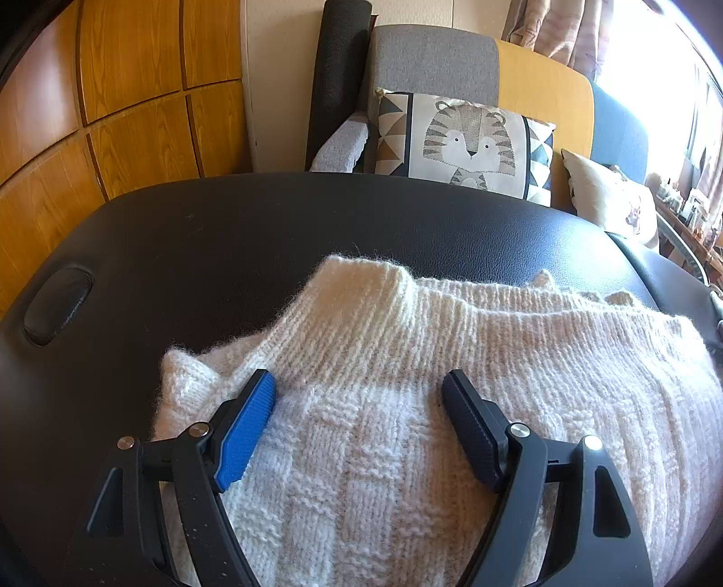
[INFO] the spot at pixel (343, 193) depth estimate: 272 millimeters
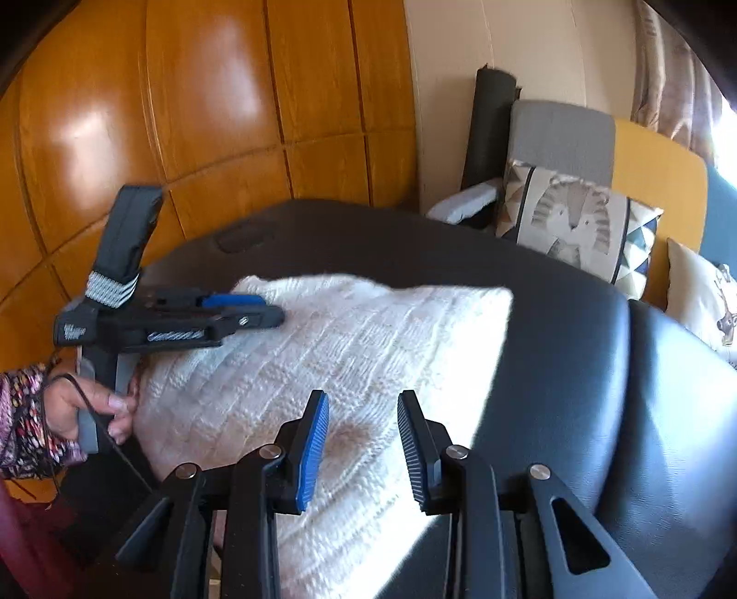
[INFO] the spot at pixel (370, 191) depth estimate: 1123 millimeters
